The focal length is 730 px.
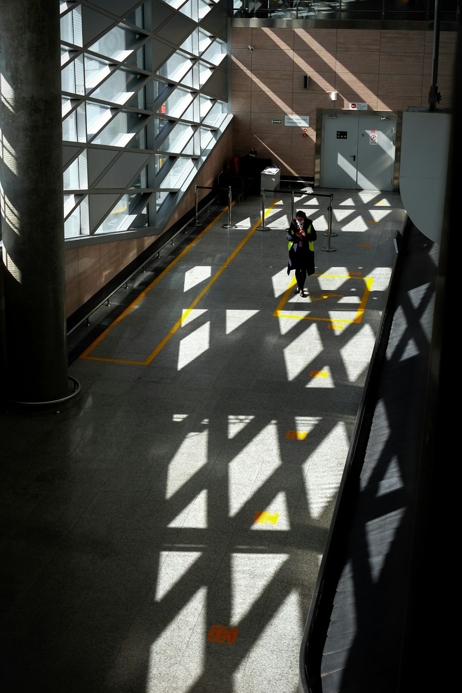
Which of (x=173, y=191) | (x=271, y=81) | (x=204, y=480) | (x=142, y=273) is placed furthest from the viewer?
(x=271, y=81)

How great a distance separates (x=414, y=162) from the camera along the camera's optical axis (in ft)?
18.7

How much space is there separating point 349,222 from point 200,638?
14939 mm

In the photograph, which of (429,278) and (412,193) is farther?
(429,278)

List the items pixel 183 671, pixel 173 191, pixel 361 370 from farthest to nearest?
pixel 173 191 > pixel 361 370 > pixel 183 671

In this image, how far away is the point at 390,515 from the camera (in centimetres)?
701

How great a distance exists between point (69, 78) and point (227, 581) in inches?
354

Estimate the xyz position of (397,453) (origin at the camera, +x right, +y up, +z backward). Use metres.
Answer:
(1.86, -1.20, -8.23)

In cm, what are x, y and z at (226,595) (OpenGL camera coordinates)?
(-4, -213, -628)

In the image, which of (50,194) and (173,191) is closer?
(50,194)

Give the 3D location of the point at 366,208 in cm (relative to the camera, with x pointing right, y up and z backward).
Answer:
(388, 395, -2103)

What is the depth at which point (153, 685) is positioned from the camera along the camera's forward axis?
5.31 meters

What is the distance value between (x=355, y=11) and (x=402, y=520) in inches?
774

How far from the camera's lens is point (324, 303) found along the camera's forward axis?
1360cm

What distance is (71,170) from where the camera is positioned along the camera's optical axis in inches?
494

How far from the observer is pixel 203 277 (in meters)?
15.1

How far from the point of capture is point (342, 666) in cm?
521

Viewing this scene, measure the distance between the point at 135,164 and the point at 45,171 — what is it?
6235mm

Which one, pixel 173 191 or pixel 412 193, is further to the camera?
pixel 173 191

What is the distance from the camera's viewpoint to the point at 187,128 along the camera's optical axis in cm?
1955

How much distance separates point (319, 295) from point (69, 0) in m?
6.66

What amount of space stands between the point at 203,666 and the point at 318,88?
2063 cm

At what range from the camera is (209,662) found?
18.1 feet
